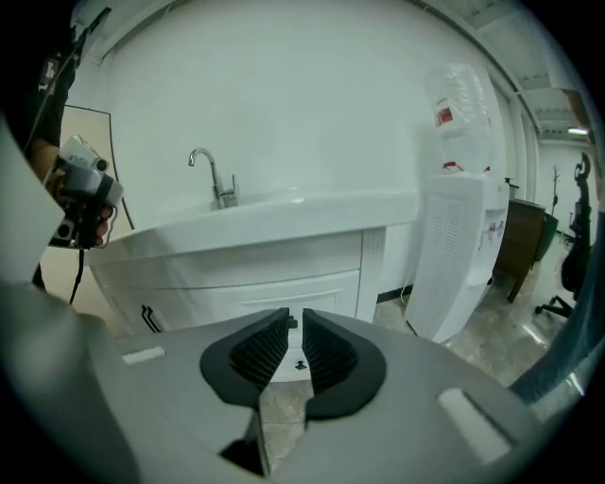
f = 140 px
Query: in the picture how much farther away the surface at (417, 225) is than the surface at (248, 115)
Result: 203 mm.
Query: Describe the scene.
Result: A wide fisheye view shows a gripper with black ridged fingers in front of a white sink cabinet with a chrome faucet. A white water dispenser with a clear bottle on top stands to the right. Further back on the right are a wooden piece of furniture and a dark office chair.
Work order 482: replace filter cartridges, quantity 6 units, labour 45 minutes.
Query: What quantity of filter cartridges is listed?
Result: The work order lists 6 units.
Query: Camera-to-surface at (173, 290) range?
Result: 247 mm.
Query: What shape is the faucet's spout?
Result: The spout is curved like a hook.
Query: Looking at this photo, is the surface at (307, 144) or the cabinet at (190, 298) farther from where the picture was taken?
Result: The surface at (307, 144).
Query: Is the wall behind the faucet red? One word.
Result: No
